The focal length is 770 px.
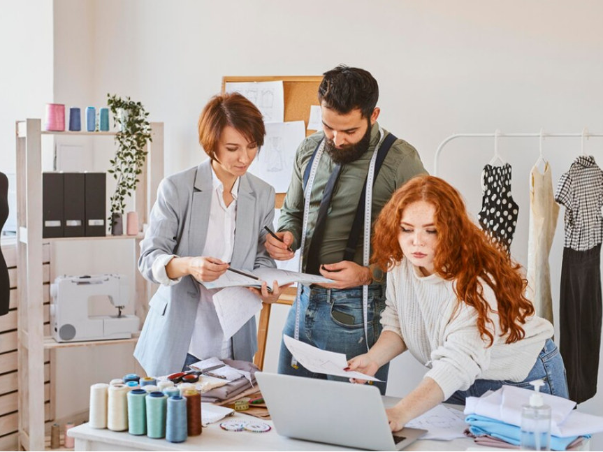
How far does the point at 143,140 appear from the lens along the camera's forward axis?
3.77 m

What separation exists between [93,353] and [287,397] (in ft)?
8.91

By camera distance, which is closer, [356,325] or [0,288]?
[356,325]

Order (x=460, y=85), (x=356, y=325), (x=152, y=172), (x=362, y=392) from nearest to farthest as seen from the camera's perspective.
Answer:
(x=362, y=392), (x=356, y=325), (x=460, y=85), (x=152, y=172)

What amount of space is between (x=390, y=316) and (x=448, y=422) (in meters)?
0.36

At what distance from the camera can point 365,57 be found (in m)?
3.52

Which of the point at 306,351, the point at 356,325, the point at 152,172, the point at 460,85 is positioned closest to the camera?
the point at 306,351

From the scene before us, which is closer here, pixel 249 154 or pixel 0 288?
pixel 249 154

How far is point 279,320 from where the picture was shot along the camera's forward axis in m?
3.85

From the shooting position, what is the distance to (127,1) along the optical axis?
424cm

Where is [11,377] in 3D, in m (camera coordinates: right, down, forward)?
(-1.45, 0.76, 3.87)

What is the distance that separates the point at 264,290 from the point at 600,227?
4.32 feet

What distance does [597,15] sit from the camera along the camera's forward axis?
2.99 meters

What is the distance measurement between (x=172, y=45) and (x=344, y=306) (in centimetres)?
221

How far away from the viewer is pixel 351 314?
2469 mm

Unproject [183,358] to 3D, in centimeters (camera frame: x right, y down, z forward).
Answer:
(-36, 40, 232)

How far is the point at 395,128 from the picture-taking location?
3.46m

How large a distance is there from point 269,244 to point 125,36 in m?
2.26

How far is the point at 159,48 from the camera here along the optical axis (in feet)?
13.7

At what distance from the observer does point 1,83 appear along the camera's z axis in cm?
415

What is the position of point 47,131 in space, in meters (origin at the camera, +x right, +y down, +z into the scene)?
(-1.20, -0.44, 3.64)

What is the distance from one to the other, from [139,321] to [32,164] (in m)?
0.96

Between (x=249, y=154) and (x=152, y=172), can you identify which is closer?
(x=249, y=154)
